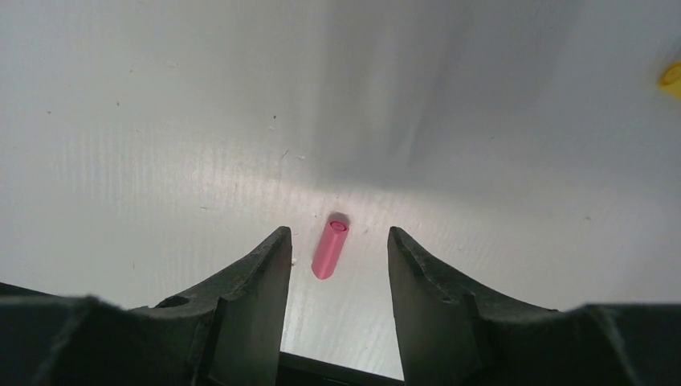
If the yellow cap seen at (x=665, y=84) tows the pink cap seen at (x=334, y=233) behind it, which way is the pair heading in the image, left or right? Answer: right
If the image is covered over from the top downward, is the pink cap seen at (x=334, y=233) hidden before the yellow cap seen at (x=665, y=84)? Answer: no
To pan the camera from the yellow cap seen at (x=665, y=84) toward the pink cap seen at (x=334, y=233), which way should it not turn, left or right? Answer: right
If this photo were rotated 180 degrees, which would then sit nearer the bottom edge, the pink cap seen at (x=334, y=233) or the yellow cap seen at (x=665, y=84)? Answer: the yellow cap
